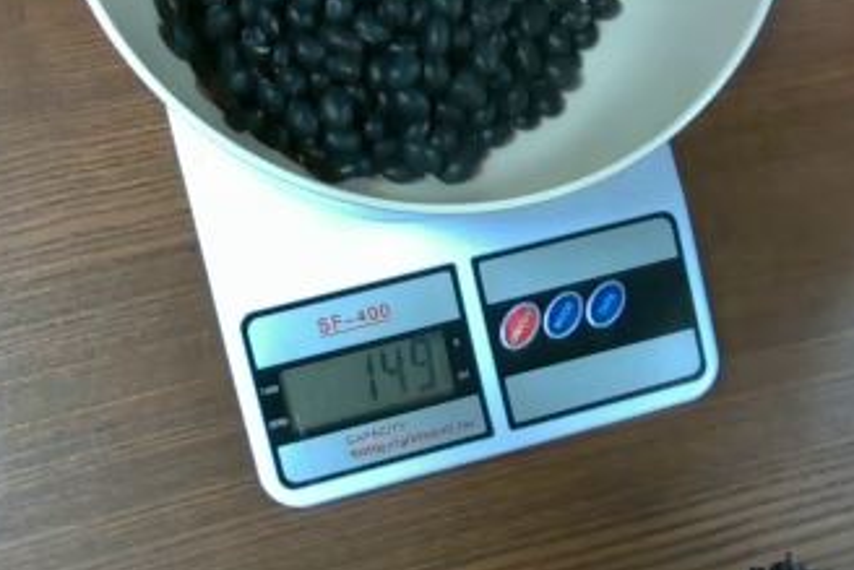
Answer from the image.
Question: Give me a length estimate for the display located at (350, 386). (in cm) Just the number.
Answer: 5.2

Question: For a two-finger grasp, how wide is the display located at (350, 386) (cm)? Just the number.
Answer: 2.1

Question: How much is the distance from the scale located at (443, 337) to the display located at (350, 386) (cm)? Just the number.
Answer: 3.3

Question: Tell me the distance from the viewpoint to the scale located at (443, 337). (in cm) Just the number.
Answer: 26.2

